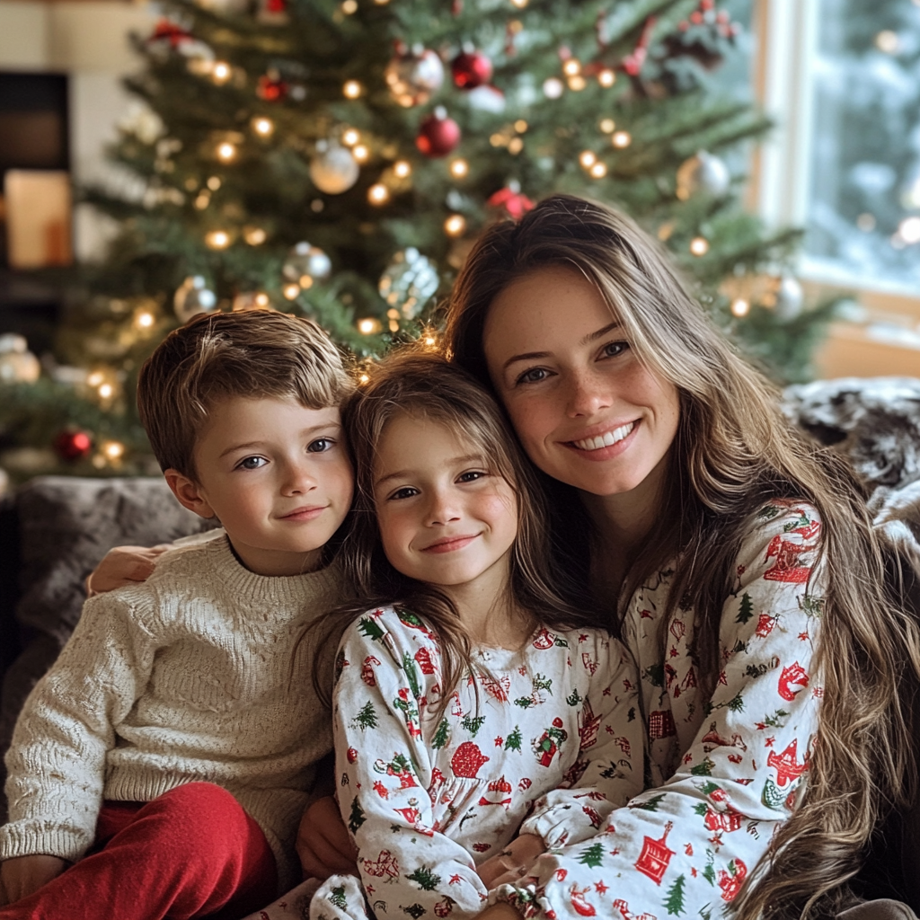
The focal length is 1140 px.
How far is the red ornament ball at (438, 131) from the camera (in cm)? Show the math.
Edges: (420, 152), (453, 120)
Actual span ≈ 9.1 cm
Span in the image = √((453 − 420)² + (152 − 120)²) = 46 px
Distance = focal length × actual span / span in the image = 1140 × 9.1 / 46 = 225.5 cm
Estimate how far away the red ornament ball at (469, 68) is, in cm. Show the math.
Edges: (451, 70), (492, 70)
Actual span ≈ 8.3 cm
Span in the image = 492 − 451 = 41 px
Distance = focal length × actual span / span in the image = 1140 × 8.3 / 41 = 230.8 cm
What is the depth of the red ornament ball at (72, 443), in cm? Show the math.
Edges: (53, 443), (92, 443)
Actual span ≈ 8.7 cm
Span in the image = 92 − 53 = 39 px
Distance = focal length × actual span / span in the image = 1140 × 8.7 / 39 = 254.3 cm
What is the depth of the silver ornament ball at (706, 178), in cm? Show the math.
Edges: (676, 177), (730, 177)
Actual span ≈ 12.0 cm
Span in the image = 730 − 676 = 54 px
Distance = focal length × actual span / span in the image = 1140 × 12.0 / 54 = 253.3 cm
